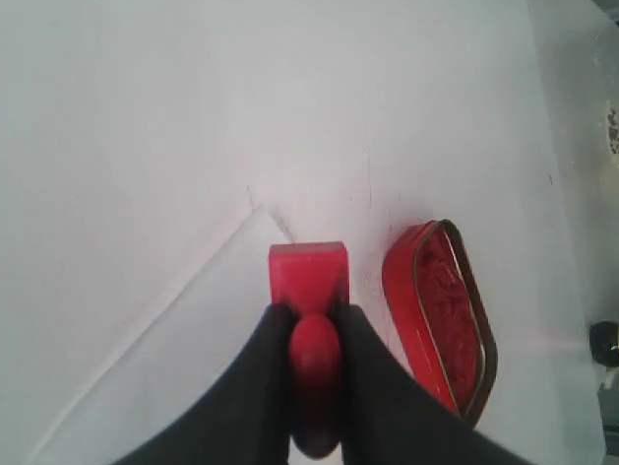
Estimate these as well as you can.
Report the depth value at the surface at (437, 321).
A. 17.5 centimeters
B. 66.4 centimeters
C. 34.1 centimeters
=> C.
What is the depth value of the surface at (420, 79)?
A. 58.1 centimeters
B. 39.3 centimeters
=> B.
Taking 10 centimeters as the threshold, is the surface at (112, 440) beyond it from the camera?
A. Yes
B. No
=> A.
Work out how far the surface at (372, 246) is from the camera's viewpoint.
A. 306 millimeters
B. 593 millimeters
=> A.
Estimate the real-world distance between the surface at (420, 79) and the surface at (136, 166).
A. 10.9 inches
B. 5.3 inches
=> A.
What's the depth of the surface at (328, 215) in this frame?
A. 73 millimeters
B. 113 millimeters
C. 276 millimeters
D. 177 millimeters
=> C.
